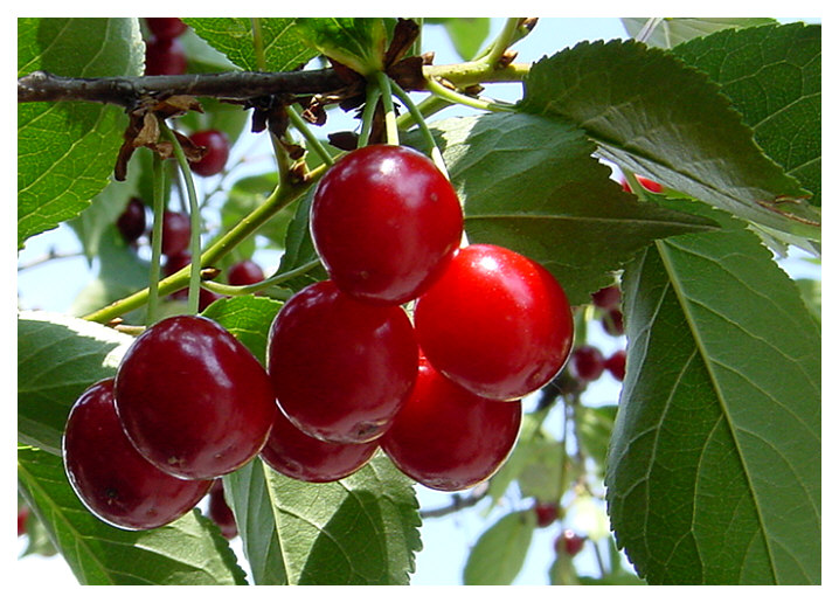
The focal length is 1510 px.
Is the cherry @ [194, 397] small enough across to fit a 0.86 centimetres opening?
no
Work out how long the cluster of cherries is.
6.4 centimetres
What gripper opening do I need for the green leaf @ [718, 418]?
3.1 centimetres
